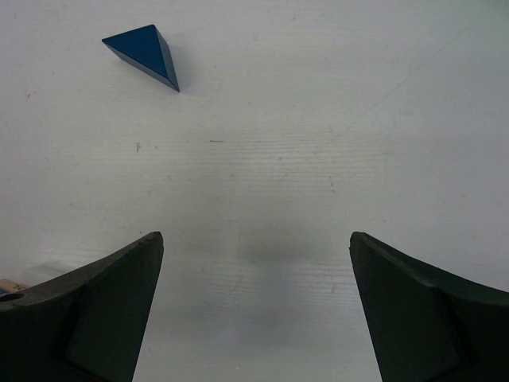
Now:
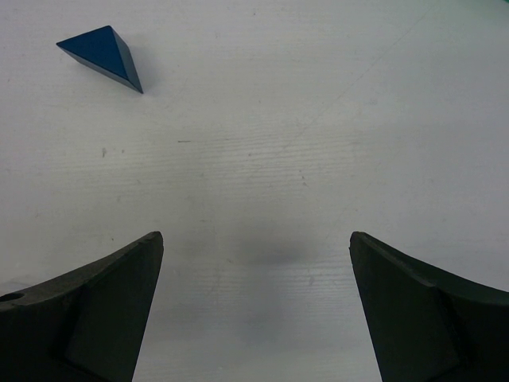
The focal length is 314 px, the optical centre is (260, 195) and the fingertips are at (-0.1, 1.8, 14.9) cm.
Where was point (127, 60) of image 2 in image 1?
[167, 59]
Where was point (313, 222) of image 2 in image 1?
[339, 230]
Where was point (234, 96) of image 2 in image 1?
[268, 99]
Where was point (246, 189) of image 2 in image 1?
[275, 192]
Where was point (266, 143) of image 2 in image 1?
[298, 148]
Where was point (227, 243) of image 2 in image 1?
[252, 244]
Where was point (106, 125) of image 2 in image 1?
[142, 120]
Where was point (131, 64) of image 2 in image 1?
[170, 62]
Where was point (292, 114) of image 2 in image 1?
[325, 120]
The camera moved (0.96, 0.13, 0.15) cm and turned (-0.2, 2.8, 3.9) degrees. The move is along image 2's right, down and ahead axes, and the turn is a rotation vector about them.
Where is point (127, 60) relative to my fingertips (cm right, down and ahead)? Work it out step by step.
Same point in image 1: (167, 59)
Lens distortion: small
Corrected for the turn = (167, 59) rotated by (0.2, -2.8, -3.9) degrees = (141, 63)
Disparity in x = 141 - 127 = 14 px
Pixels from centre = 141 - 260 = -119 px
Depth = (focal length * move right - pixels from centre * move ahead) / disparity = (314 * 0.96 - (-119) * 0.15) / 14 = (301.44 - (-17.85)) / 14 = 319.29 / 14 = 22.8 cm
Right of the camera: about -9.8 cm
Down from the camera: about -9.9 cm
Offset = (right, down, depth) - fingertips = (-9.8, -9.9, 22.8) - (-0.1, 1.8, 14.9) = (-9.7, -11.7, 7.9) cm
Would the fingertips close on that exact spot? no
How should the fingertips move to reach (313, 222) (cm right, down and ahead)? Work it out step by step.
Same point in image 1: (339, 230)
Lens distortion: small
Corrected for the turn = (339, 230) rotated by (0.2, -2.8, -3.9) degrees = (325, 224)
Disparity in x = 325 - 313 = 12 px
Pixels from centre = 325 - 260 = 65 px
Depth = (focal length * move right - pixels from centre * move ahead) / disparity = (314 * 0.96 - 65 * 0.15) / 12 = (301.44 - 9.75) / 12 = 291.69 / 12 = 24.3 cm
Right of the camera = (x - centre x) * depth / focal length = (313 - 260) * 24.3 / 314 = 4.1 cm
Down from the camera = (y - centre y) * depth / focal length = (222 - 195) * 24.3 / 314 = 2.1 cm
Offset = (right, down, depth) - fingertips = (4.1, 2.1, 24.3) - (-0.1, 1.8, 14.9) = (4.2, 0.3, 9.4) cm
Would the fingertips close on that exact spot? no
